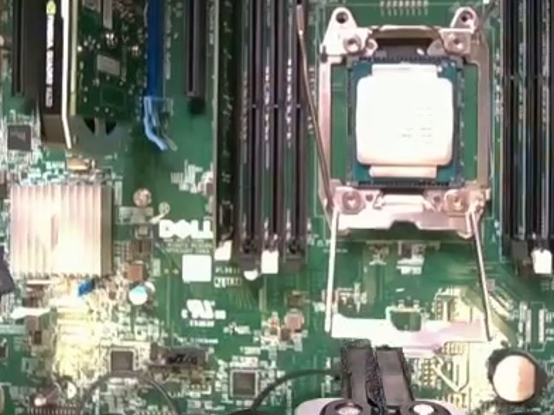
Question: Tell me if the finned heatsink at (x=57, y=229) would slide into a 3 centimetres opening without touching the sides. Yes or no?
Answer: No

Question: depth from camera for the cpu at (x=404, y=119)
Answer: Maybe 24.5 centimetres.

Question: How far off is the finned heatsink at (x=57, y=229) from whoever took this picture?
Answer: 25.2 centimetres, roughly.

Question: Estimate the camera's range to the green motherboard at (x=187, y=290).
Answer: It's roughly 25.9 centimetres from the lens.

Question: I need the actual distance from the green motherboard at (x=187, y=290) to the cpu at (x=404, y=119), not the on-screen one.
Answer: Somewhere around 12.8 centimetres.

